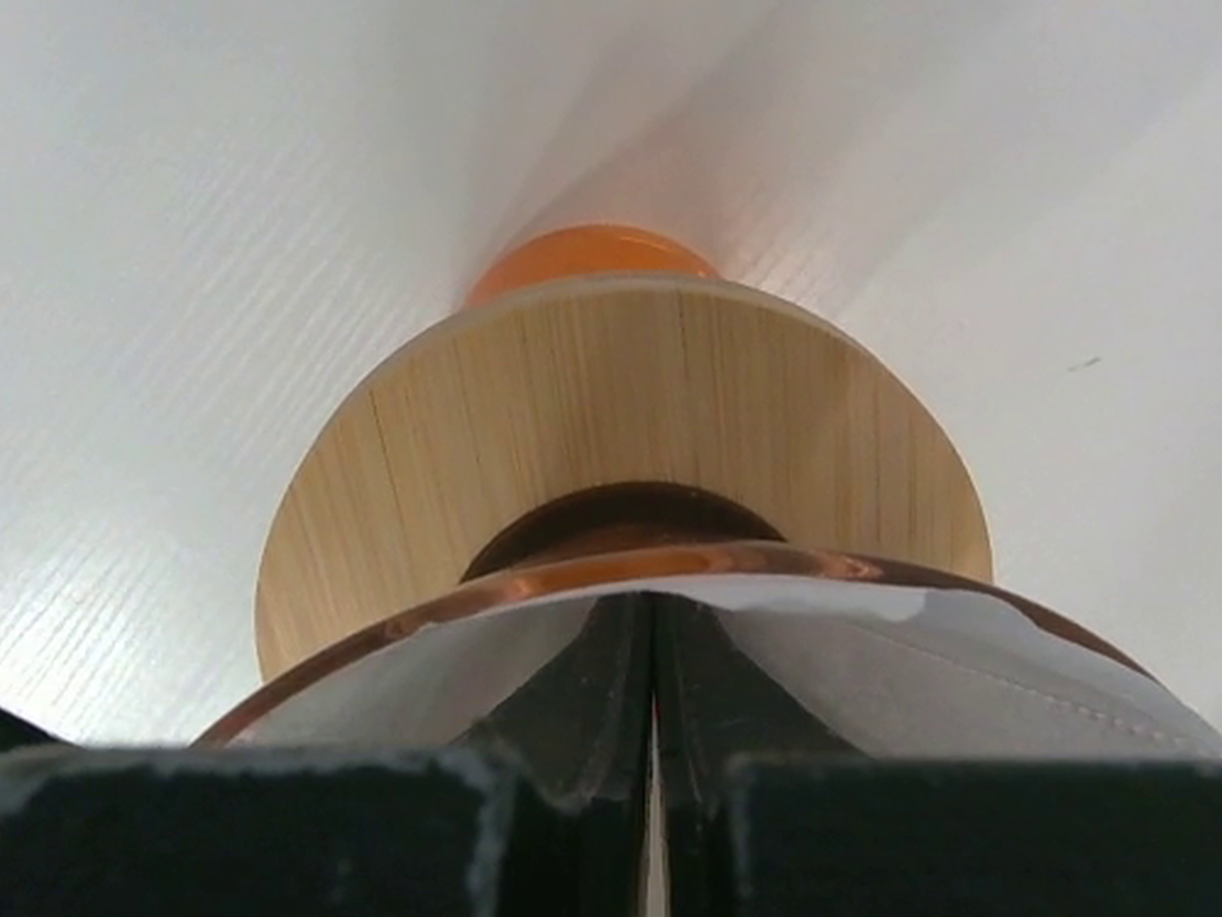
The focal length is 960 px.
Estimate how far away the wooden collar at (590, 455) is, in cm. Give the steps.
Physical span ≈ 10.1 cm
Opposite edges: (285, 497), (927, 410)
Span in the image = √((927 - 285)² + (497 - 410)²) = 648 px
Depth = focal length × physical span / span in the image = 960 × 10.1 / 648 = 15.0 cm
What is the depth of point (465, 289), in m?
0.270
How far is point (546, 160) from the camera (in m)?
0.258
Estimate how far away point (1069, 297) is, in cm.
28.8
